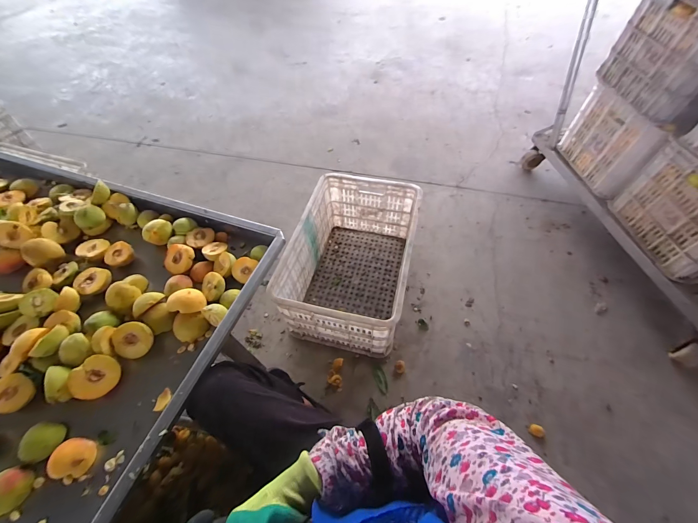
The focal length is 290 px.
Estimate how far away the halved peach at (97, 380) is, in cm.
51.8
